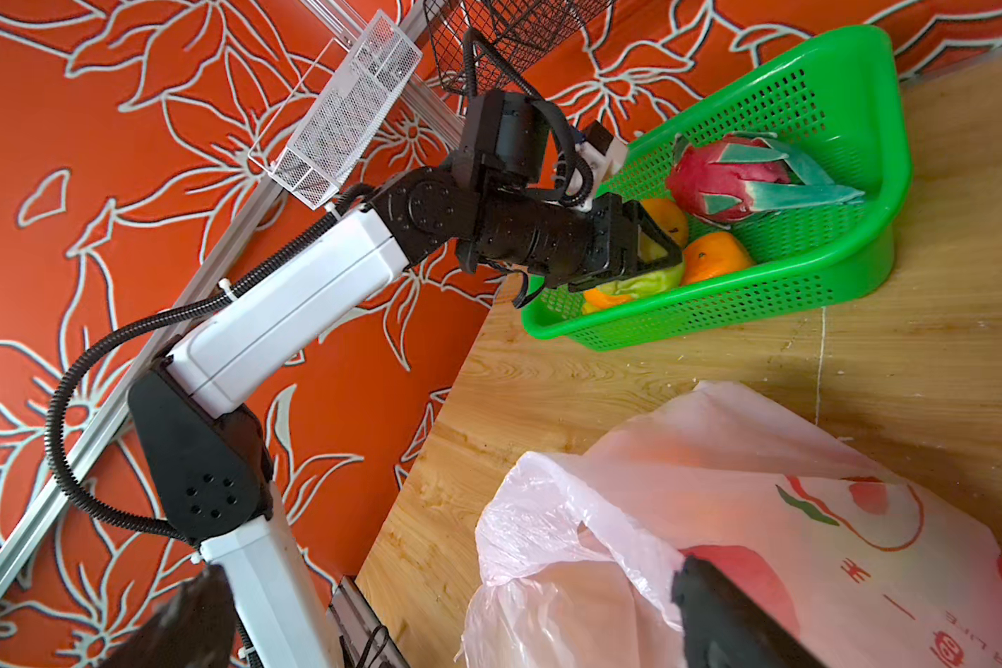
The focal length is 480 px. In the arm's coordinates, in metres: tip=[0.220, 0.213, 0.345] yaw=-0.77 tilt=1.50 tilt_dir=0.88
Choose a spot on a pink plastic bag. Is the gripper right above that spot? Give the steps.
Pink plastic bag: pixel (715, 479)
Spot straight below the gripper: below the image
Offset right in the image ≈ 0.008 m
Offset up in the image ≈ 0.126 m
Image right, in the arm's axes = (cos(yaw), sin(yaw)) = (cos(-0.77), sin(-0.77)) = (0.718, -0.696)
Image up, in the arm's axes = (-sin(yaw), cos(yaw)) = (0.696, 0.718)
Move = offset right × image right + offset up × image up = 0.008 × (0.718, -0.696) + 0.126 × (0.696, 0.718) = (0.093, 0.085) m
Target = tip + move = (0.220, 0.213) + (0.093, 0.085) = (0.313, 0.298) m
Distance to move = √(0.093² + 0.085²) = 0.126 m
Lined up (within 0.02 m)? 0.126 ≥ 0.02, so no
